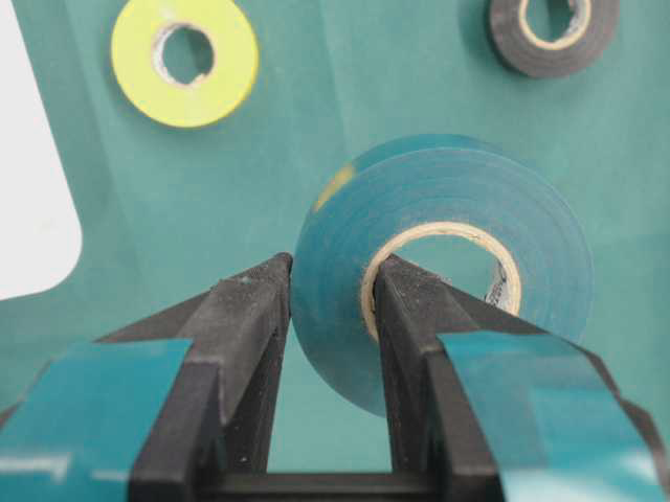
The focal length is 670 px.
* **front-most of the teal tape at pixel x=461, y=210, pixel x=397, y=479:** pixel x=397, y=479
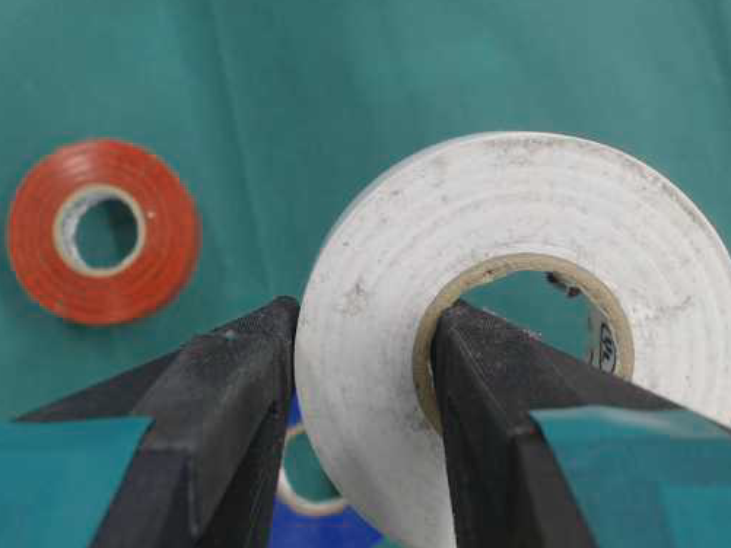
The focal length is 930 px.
* **front-most of pixel x=364, y=145, pixel x=355, y=247:** pixel x=355, y=247
